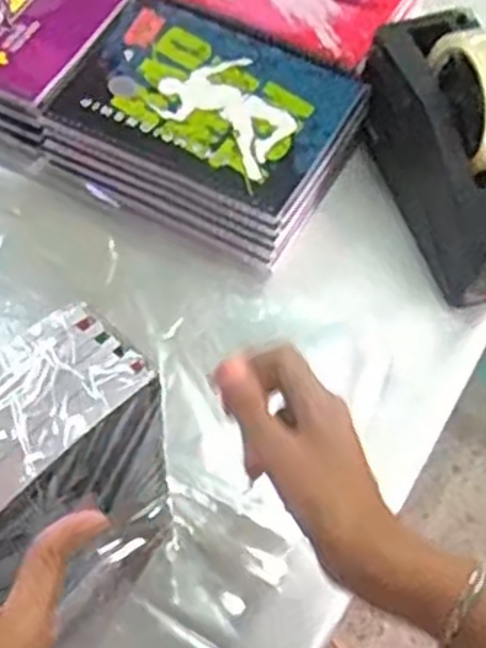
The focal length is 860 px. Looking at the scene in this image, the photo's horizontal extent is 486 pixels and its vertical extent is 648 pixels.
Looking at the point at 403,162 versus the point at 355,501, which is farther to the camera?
the point at 403,162

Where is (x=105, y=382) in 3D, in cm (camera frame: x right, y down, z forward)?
(-6.2, 2.7, 38.5)

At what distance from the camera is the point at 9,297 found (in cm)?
62.4

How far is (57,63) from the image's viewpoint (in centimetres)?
66.4

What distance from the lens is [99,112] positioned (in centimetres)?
64.5

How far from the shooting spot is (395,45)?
641mm

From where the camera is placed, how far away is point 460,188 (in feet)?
2.038

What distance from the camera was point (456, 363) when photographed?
24.93 inches

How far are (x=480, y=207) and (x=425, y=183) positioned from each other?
4.4 cm

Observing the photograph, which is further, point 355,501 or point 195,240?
point 195,240

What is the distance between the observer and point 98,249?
647mm

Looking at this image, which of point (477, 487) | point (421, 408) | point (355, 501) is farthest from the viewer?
point (477, 487)

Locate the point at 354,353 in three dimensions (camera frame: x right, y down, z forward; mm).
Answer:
(77, 22, 630)

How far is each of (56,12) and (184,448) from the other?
0.362 meters

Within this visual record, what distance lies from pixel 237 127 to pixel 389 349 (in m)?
0.193

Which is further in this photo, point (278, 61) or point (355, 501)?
point (278, 61)

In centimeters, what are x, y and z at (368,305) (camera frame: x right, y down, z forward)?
(8.8, -1.2, 64.1)

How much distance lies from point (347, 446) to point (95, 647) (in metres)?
0.207

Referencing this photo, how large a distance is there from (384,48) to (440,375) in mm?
234

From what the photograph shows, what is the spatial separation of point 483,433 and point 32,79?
1030mm

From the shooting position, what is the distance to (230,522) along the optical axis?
0.553 meters

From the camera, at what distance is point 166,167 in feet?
2.101

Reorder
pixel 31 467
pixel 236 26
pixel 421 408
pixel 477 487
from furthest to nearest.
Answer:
pixel 477 487, pixel 236 26, pixel 421 408, pixel 31 467
